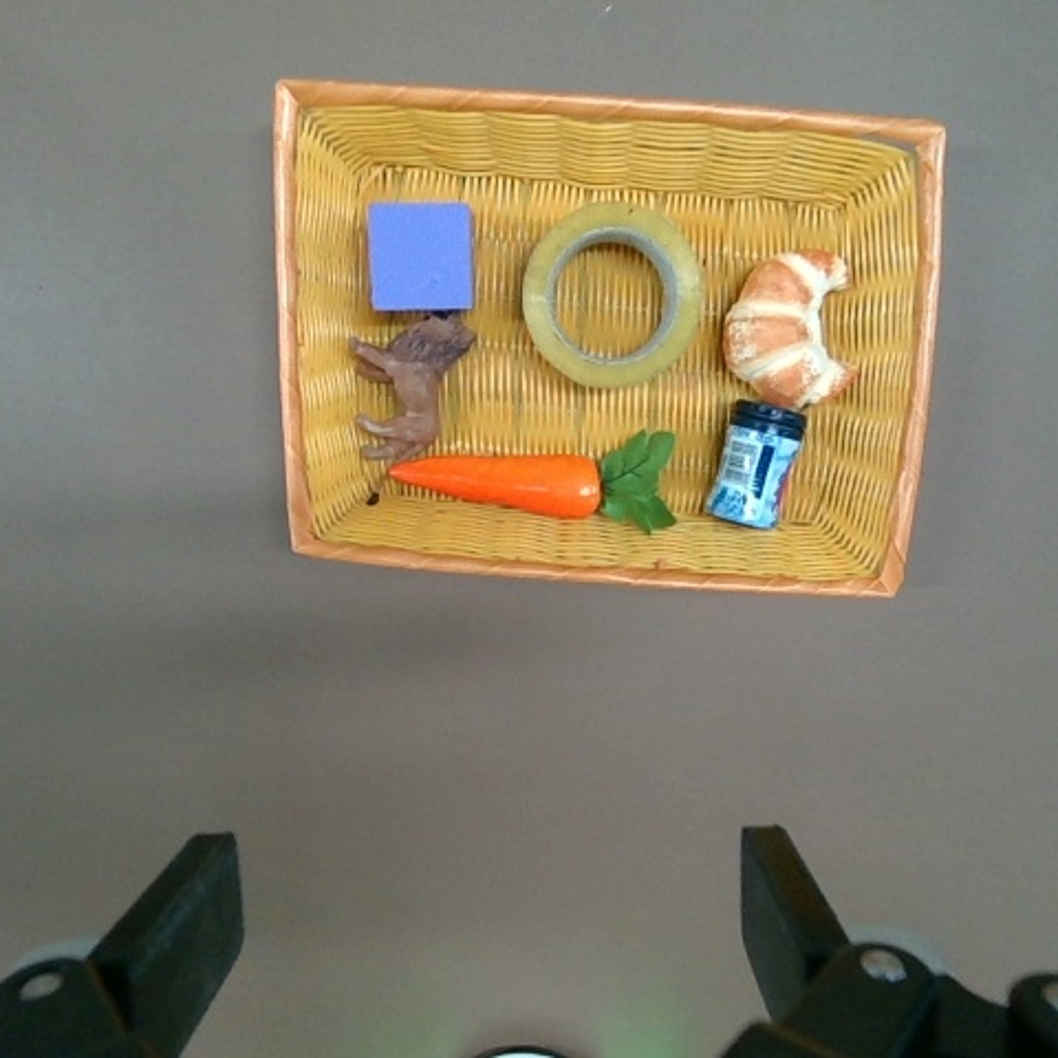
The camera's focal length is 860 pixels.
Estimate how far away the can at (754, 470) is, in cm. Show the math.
Real size ≈ 7.7 cm
Edges: (740, 524), (772, 407)
Size in pixels = sqrt((772 - 740)^2 + (524 - 407)^2) = 121 px
Depth = focal length * real size / size in pixels = 860 * 7.7 / 121 = 54.7 cm
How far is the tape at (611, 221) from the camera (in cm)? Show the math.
Real size ≈ 10.9 cm
Edges: (611, 203), (611, 386)
Size in pixels = 386 - 203 = 183 px
Depth = focal length * real size / size in pixels = 860 * 10.9 / 183 = 51.2 cm
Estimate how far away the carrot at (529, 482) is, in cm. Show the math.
Real size ≈ 17.3 cm
Edges: (400, 482), (657, 482)
Size in pixels = 657 - 400 = 257 px
Depth = focal length * real size / size in pixels = 860 * 17.3 / 257 = 57.9 cm
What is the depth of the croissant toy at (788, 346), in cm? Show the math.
Real size ≈ 9.6 cm
Edges: (781, 255), (794, 408)
Size in pixels = sqrt((794 - 781)^2 + (408 - 255)^2) = 154 px
Depth = focal length * real size / size in pixels = 860 * 9.6 / 154 = 53.6 cm
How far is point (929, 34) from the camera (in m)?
0.540
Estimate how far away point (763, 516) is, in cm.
54.7
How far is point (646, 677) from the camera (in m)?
0.616
